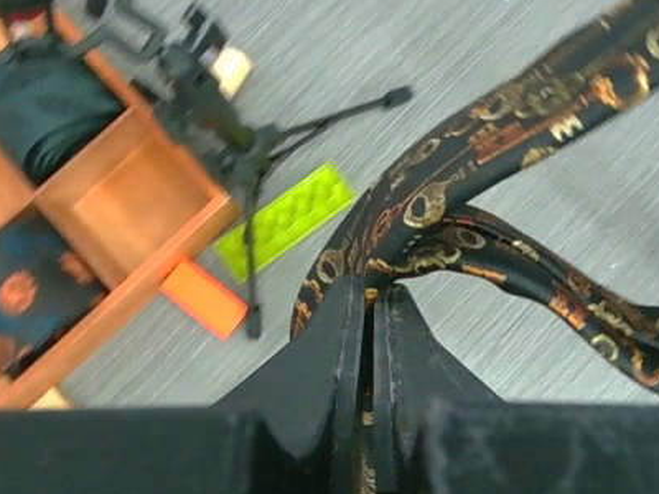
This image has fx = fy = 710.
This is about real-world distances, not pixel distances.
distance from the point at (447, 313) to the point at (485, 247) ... 0.336 m
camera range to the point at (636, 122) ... 0.479 m
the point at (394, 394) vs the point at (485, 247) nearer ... The point at (394, 394)
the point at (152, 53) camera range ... 0.305 m
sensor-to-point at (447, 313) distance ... 0.476 m
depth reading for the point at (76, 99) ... 0.453 m
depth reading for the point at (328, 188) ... 0.485 m
